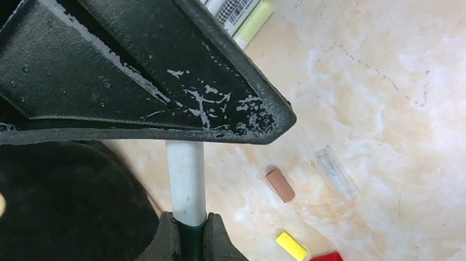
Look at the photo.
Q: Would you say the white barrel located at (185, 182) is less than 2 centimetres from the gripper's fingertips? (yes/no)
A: no
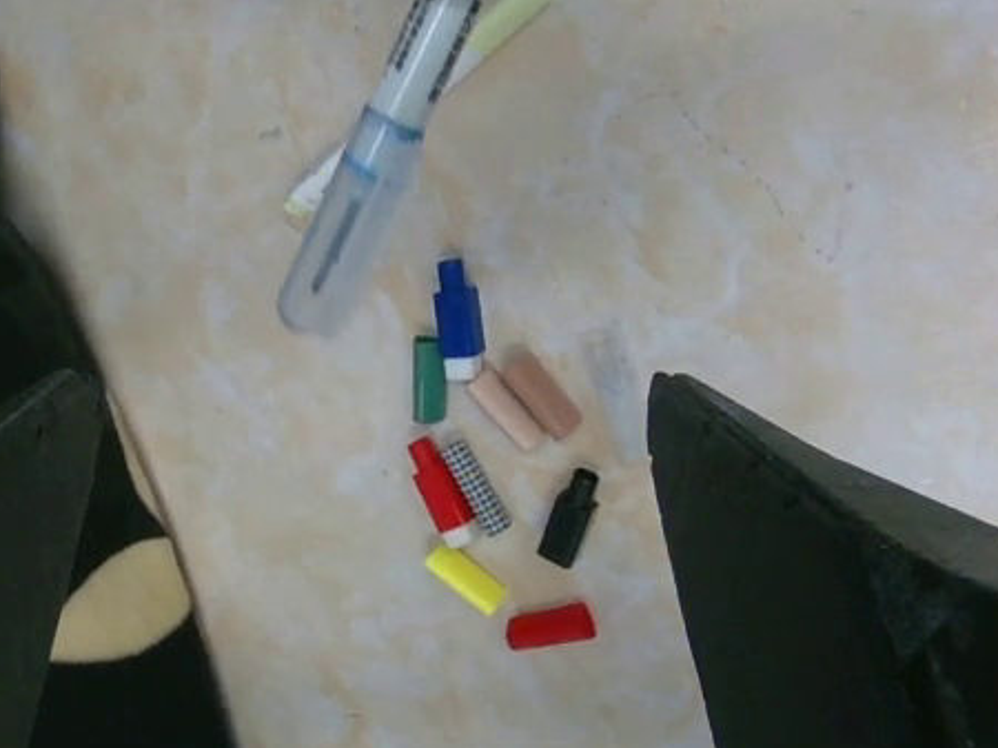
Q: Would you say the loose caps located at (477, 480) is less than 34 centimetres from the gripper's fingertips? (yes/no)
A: yes
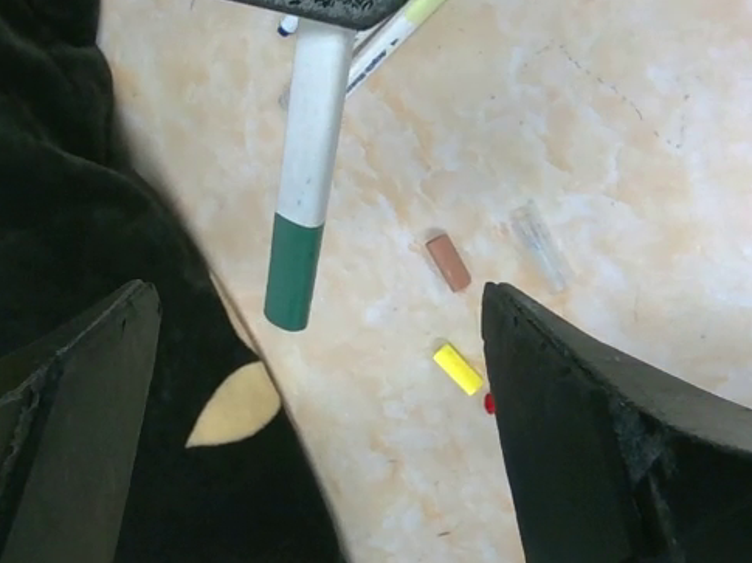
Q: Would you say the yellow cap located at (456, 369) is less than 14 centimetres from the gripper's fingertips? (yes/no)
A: no
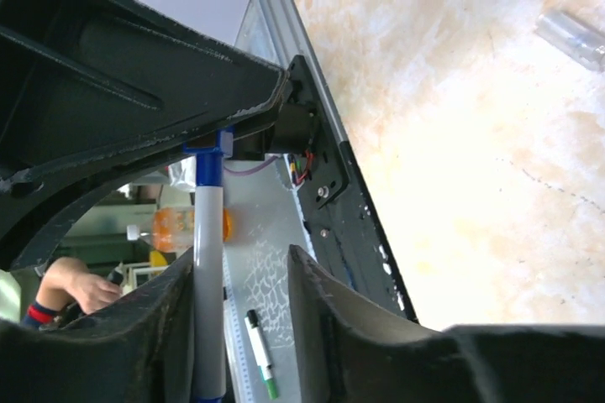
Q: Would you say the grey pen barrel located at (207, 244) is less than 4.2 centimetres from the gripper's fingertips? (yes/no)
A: yes
